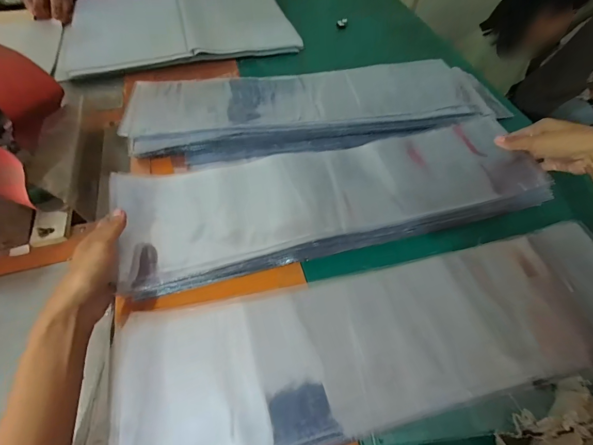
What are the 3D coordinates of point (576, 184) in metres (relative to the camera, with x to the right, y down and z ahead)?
(0.339, -0.047, 0.352)

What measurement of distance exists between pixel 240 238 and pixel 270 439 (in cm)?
20.5

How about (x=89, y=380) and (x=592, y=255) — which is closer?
(x=89, y=380)

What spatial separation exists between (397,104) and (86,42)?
652 mm

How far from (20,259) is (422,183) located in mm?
535

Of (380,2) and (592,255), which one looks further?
(380,2)

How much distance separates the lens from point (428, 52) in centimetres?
79.5

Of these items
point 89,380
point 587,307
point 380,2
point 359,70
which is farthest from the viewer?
point 380,2

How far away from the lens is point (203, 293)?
0.355 meters

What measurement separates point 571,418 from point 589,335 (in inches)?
4.18

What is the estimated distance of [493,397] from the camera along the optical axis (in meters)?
0.287

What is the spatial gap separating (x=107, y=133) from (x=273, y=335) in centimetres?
43.2

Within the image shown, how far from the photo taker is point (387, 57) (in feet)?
2.828

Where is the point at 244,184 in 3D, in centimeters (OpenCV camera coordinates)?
(-7.0, -5.1, 38.9)

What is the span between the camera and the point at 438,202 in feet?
1.247

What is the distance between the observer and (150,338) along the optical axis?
306 millimetres

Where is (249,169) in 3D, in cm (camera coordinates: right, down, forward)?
(-6.4, -7.3, 39.9)

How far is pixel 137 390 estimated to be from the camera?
0.279m

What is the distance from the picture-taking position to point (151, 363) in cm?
29.4

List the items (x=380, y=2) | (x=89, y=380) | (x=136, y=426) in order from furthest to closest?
(x=380, y=2)
(x=89, y=380)
(x=136, y=426)

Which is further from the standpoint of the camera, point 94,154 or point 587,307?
point 94,154

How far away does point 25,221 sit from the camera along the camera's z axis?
0.393m

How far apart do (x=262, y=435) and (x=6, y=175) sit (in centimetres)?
41.7
